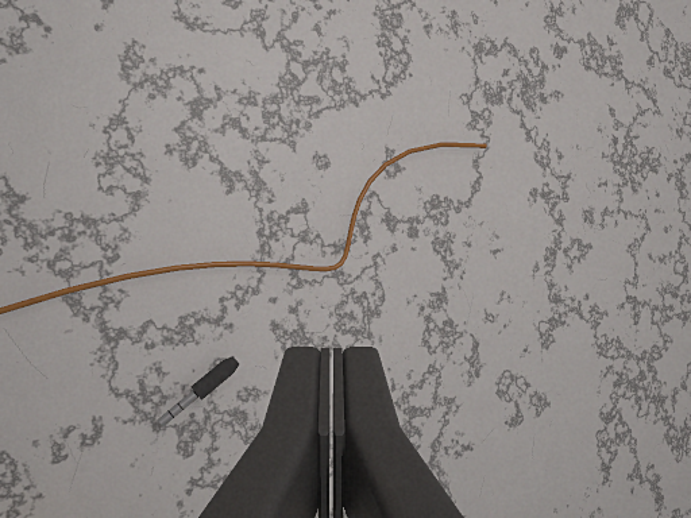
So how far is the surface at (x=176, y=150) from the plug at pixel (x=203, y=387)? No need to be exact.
16 cm
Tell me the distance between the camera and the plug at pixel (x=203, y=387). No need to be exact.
37 cm
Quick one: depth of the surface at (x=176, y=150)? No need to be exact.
38 cm
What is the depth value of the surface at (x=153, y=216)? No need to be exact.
37 cm
